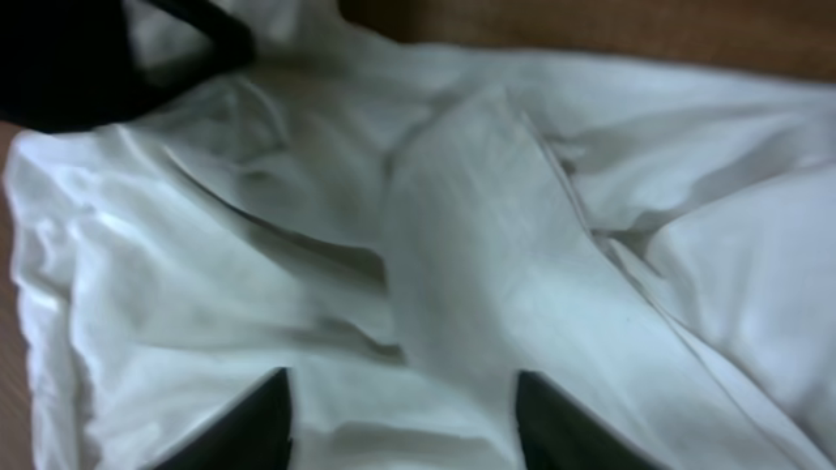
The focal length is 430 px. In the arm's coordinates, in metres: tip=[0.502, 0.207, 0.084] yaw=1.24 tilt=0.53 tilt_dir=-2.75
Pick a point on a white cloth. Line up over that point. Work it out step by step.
White cloth: pixel (584, 197)
Going straight down, the gripper lands at: (487, 315)
Offset right in the picture ~ 0.035 m
Offset up in the picture ~ 0.047 m
Picture right, in the arm's axes = (cos(yaw), sin(yaw)) = (cos(1.24), sin(1.24)) = (0.325, 0.946)
Picture up, in the arm's axes = (-sin(yaw), cos(yaw)) = (-0.946, 0.325)
Move = offset right * picture right + offset up * picture up = 0.035 * (0.325, 0.946) + 0.047 * (-0.946, 0.325) = (-0.033, 0.048) m
Target = tip + move = (0.502, 0.207) + (-0.033, 0.048) = (0.469, 0.255) m
Length of the move = sqrt((-0.033)**2 + 0.048**2) = 0.058 m
Already lined up (within 0.02 m)? 0.058 >= 0.02, so no
